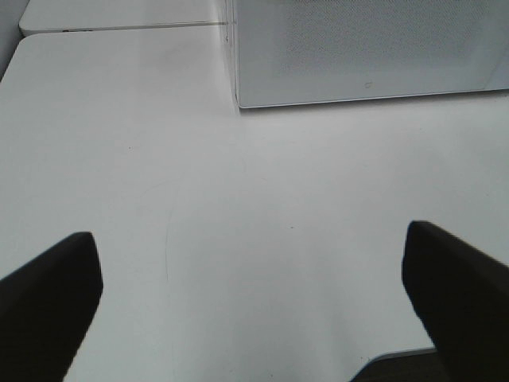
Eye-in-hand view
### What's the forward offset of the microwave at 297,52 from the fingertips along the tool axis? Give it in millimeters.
420

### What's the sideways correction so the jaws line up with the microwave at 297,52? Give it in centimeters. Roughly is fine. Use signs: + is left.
-6

